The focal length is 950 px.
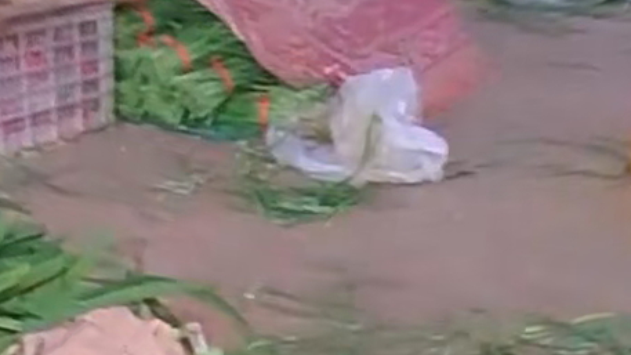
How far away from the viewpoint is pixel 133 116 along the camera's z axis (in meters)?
2.24

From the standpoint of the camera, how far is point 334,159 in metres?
1.93

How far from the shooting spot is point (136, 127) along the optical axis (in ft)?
7.31

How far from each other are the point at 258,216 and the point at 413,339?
0.49 m

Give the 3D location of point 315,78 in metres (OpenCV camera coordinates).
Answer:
(0.000, -0.225, 2.182)

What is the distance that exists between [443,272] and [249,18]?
0.94m

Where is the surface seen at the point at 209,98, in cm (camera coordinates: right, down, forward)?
(-24.4, -17.9, 219.4)

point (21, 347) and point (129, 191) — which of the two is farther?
point (129, 191)

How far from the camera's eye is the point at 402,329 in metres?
1.38

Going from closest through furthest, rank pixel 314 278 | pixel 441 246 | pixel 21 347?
pixel 21 347, pixel 314 278, pixel 441 246

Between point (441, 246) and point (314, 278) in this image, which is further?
point (441, 246)

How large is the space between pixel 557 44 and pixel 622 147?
31.16 inches

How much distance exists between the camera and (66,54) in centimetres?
206.3

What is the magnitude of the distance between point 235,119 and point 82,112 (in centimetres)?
34.0

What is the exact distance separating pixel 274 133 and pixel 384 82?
0.27 metres

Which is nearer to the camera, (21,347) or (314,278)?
(21,347)

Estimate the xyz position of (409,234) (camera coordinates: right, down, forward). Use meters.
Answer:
(0.170, 0.103, 1.704)

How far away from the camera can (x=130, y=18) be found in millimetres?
2206

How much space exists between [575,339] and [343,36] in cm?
117.0

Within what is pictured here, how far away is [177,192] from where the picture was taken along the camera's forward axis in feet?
6.03

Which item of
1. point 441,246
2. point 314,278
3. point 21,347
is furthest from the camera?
point 441,246

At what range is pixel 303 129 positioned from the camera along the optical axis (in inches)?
78.35

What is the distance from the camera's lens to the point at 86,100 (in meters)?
2.12
